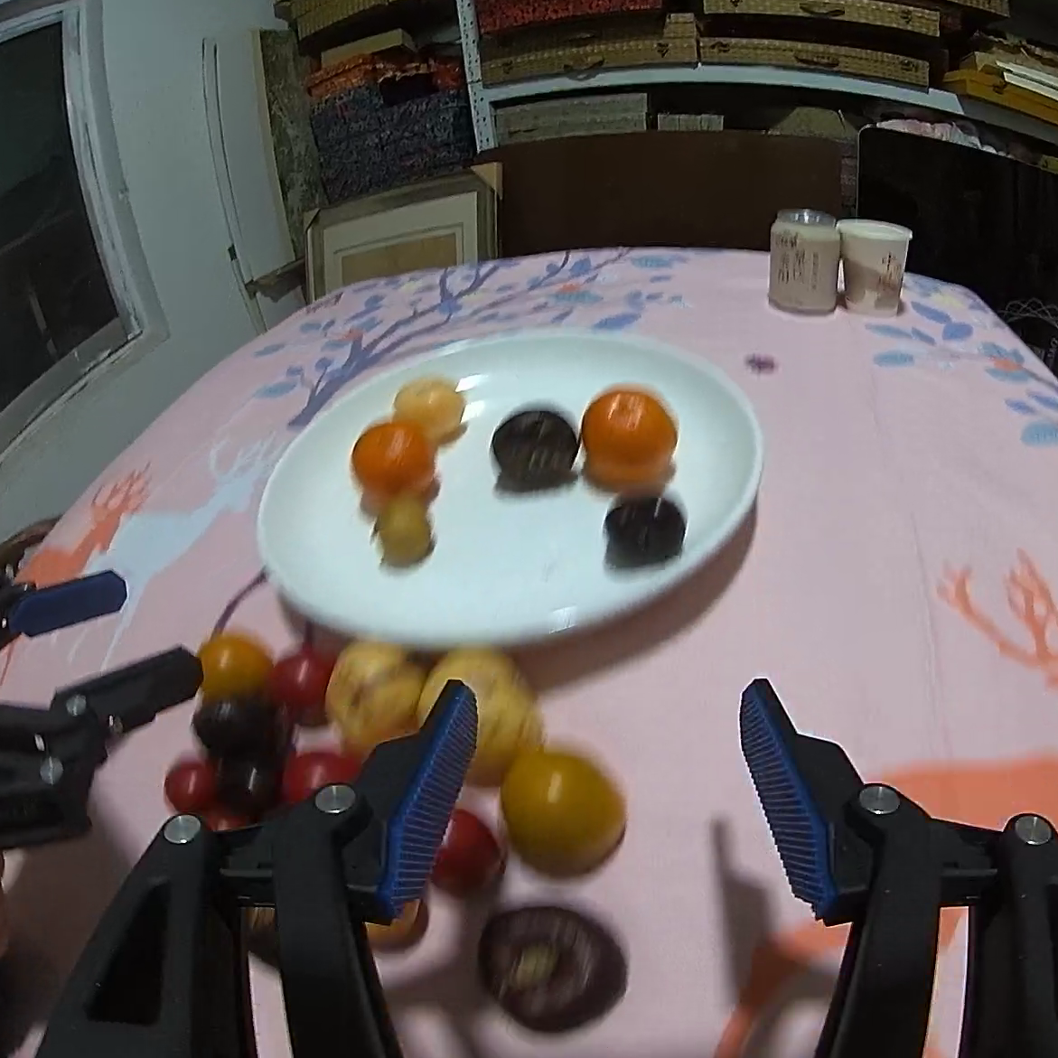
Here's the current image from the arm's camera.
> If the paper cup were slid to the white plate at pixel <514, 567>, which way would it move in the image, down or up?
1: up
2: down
2
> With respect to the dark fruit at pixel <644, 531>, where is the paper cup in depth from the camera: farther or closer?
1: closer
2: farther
2
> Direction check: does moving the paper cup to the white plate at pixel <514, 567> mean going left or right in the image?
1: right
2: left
2
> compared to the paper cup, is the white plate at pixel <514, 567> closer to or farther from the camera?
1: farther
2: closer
2
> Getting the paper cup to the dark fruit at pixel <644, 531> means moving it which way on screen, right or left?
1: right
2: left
2
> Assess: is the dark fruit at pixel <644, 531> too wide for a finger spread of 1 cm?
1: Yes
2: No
1
